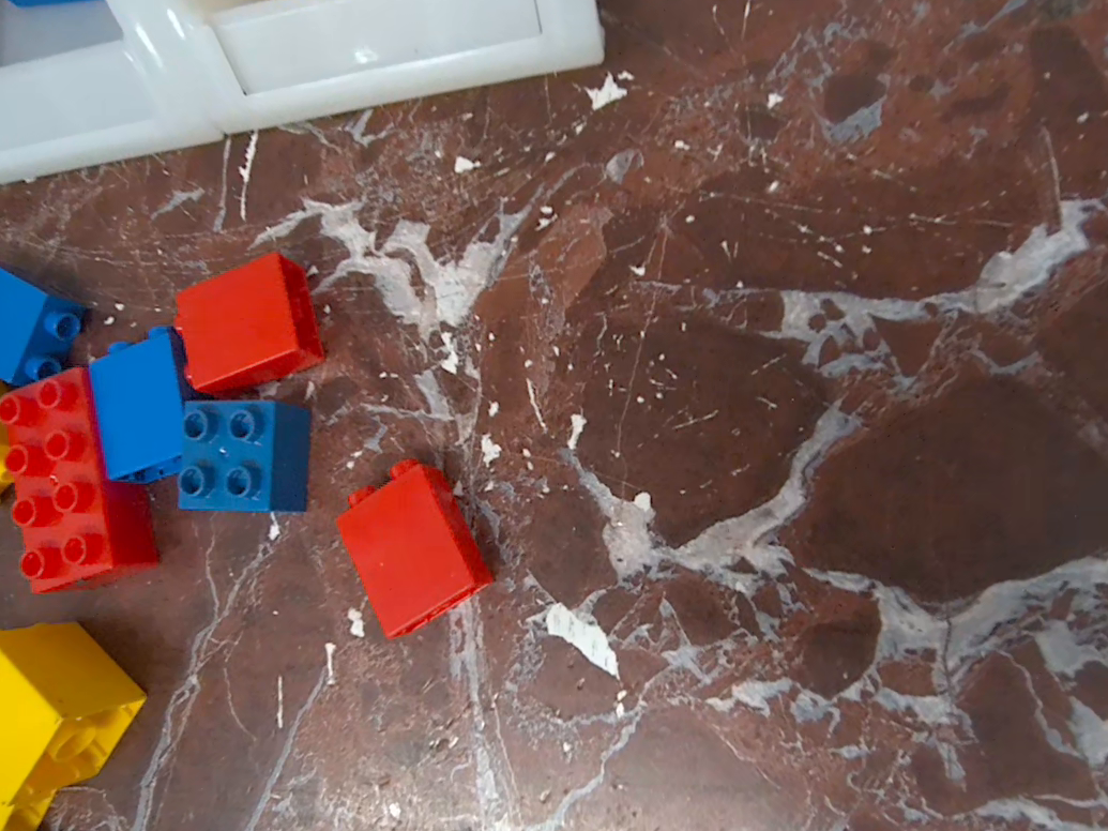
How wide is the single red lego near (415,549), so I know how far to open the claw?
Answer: 3.5 centimetres
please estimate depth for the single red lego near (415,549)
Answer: 21.3 centimetres
